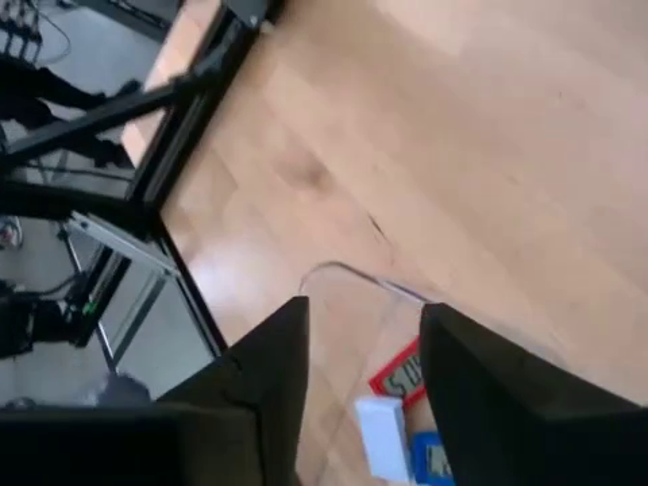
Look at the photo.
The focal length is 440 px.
What depth does the camera see the spot at column 2, row 375 at?
Answer: 312.6cm from the camera.
What depth does the camera see the spot at column 154, row 285 at?
Answer: 60.6cm from the camera.
What depth does the camera see the spot at column 475, row 211 at?
Answer: 32.8cm from the camera.
